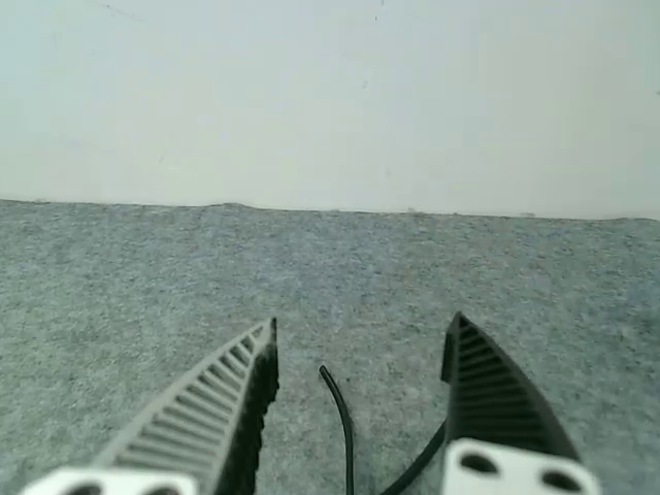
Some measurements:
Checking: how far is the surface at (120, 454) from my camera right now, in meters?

The camera is 0.078 meters from the surface at (120, 454).

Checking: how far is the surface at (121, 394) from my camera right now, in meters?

The camera is 0.277 meters from the surface at (121, 394).

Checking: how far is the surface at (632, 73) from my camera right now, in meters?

The camera is 0.406 meters from the surface at (632, 73).

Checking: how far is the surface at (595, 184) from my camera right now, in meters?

The camera is 0.464 meters from the surface at (595, 184).

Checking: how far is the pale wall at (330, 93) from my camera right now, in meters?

The camera is 0.416 meters from the pale wall at (330, 93).

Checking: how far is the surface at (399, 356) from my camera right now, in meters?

The camera is 0.309 meters from the surface at (399, 356).

